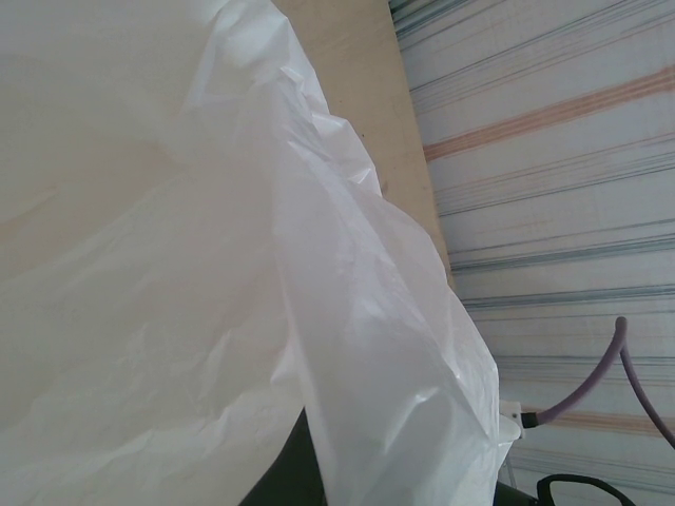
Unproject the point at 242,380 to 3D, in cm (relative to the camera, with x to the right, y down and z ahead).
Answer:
(-7.4, 10.5, 33.2)

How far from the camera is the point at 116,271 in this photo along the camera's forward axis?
27.5cm

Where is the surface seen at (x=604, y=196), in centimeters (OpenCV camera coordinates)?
(41.7, -8.3, 62.4)

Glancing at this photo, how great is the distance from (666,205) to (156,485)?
71.1 centimetres

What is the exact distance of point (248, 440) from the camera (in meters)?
0.316

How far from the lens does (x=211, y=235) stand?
13.10 inches

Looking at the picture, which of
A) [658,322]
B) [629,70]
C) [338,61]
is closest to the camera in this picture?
[338,61]

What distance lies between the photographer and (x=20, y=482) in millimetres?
217

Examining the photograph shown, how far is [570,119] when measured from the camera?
62.6cm

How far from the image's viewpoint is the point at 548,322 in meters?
0.713

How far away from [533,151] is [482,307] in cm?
29.3

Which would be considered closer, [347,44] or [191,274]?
[191,274]

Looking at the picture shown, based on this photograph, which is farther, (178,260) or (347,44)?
(347,44)

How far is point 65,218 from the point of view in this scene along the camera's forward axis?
0.253 meters

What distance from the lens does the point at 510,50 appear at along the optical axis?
646mm

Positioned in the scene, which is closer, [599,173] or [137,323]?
[137,323]

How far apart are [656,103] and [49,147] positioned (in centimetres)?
71.4

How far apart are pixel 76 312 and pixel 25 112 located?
0.408 feet

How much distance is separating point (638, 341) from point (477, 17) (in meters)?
0.580

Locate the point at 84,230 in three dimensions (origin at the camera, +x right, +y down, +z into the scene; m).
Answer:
(-0.159, -0.013, 0.261)

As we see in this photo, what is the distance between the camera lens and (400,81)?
0.666m

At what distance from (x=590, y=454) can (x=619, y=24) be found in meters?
0.703

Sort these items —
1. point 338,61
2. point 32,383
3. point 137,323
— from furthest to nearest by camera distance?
point 338,61 > point 137,323 > point 32,383
